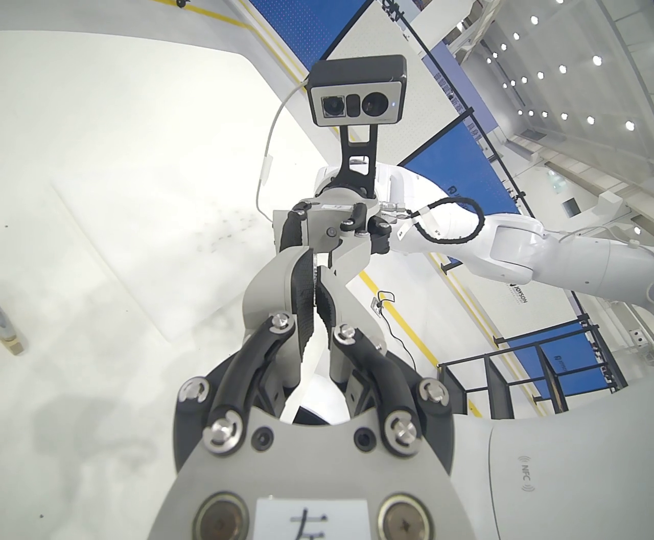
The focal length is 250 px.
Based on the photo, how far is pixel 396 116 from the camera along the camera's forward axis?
0.570 ft

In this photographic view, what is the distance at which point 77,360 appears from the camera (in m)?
0.192

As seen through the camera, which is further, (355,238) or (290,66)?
(290,66)

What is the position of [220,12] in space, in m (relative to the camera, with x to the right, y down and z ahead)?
(-0.900, -2.390, 2.077)

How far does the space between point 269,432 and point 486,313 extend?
4589 millimetres

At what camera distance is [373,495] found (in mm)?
52

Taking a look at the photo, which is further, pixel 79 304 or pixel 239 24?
pixel 239 24

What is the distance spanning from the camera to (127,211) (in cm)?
26.5

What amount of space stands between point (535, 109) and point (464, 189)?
156.43 inches

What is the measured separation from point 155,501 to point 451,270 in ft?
12.987

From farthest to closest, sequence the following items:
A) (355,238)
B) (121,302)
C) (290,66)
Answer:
(290,66)
(121,302)
(355,238)

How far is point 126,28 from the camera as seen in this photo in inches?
50.48

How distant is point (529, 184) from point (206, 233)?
5.776 metres

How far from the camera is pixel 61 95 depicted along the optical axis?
9.92 inches

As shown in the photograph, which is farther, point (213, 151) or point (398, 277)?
point (398, 277)

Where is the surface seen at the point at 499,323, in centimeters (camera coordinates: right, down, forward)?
(287.3, 83.1, 373.7)

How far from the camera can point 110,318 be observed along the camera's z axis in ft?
0.719

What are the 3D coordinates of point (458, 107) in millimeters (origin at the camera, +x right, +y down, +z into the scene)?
(1386, -1606, 2312)

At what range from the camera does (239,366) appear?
0.074 metres

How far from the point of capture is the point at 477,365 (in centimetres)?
283.2

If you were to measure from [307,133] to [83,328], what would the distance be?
246.6cm

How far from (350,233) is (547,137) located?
6922mm

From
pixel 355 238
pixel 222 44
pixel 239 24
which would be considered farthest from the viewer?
pixel 239 24
